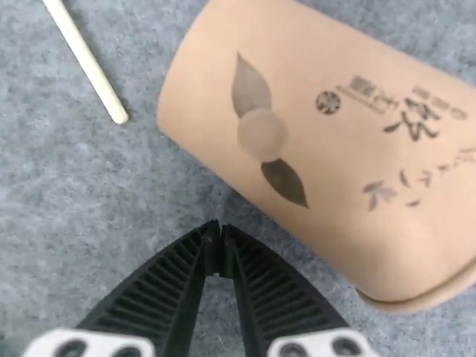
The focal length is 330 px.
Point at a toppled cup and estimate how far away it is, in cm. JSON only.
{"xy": [335, 149], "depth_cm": 7.9}
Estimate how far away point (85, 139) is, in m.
0.13
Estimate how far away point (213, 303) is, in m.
0.13
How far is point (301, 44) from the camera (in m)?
0.08
